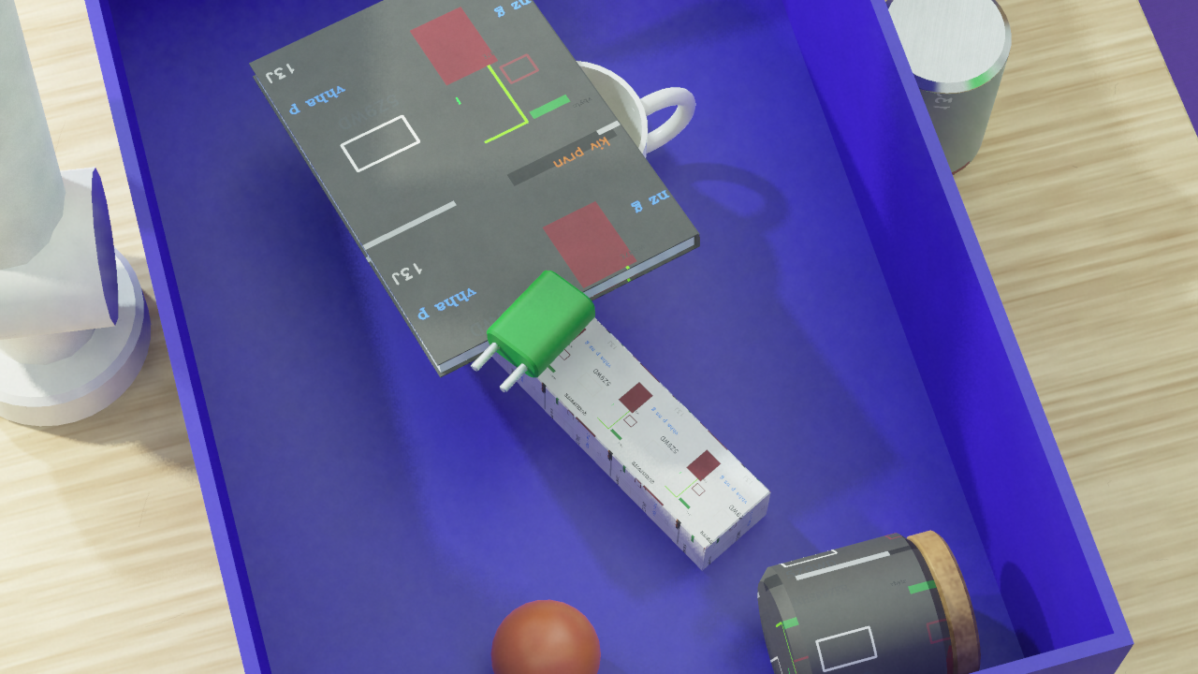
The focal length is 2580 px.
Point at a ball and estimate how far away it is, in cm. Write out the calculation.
Position in the image: (546, 641)
Opposite edges: (494, 637), (597, 637)
Span in the image = 597 − 494 = 103 px
True span ≈ 5.3 cm
Depth = focal length × true span / span in the image = 2580 × 5.3 / 103 = 132.8 cm
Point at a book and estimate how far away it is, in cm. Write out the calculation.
Position in the image: (470, 162)
Opposite edges: (350, 232), (591, 82)
Span in the image = √((591 − 350)² + (232 − 82)²) = 284 px
True span ≈ 15.7 cm
Depth = focal length × true span / span in the image = 2580 × 15.7 / 284 = 142.6 cm
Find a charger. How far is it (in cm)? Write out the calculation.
Position in the image: (538, 327)
Opposite edges: (507, 310), (555, 357)
Span in the image = √((555 − 507)² + (357 − 310)²) = 67 px
True span ≈ 3.4 cm
Depth = focal length × true span / span in the image = 2580 × 3.4 / 67 = 130.9 cm
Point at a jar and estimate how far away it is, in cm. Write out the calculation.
Position in the image: (870, 610)
Opposite edges: (759, 613), (970, 601)
Span in the image = √((970 − 759)² + (613 − 601)²) = 211 px
True span ≈ 11.0 cm
Depth = focal length × true span / span in the image = 2580 × 11.0 / 211 = 134.5 cm
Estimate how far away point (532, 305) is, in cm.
130.4
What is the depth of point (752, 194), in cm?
148.1
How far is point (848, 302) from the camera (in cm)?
145.3
